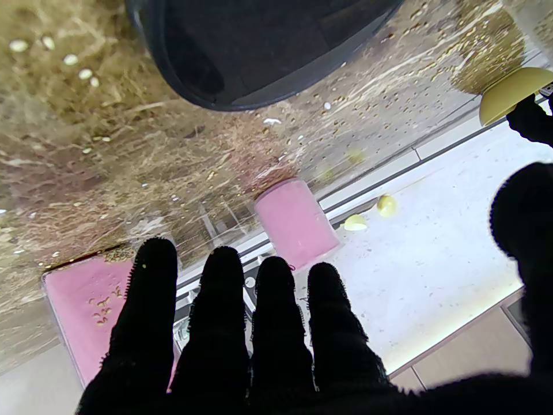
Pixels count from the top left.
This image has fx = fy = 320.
The spot at (365, 282) appears at a camera distance of 64.1 centimetres.
Measured from the camera, the spot at (447, 56) is 21.3 centimetres away.
From where the picture was taken, the spot at (65, 60) is about 8.1 centimetres away.
The estimated depth of the spot at (356, 272) from the camera is 64.5 centimetres.
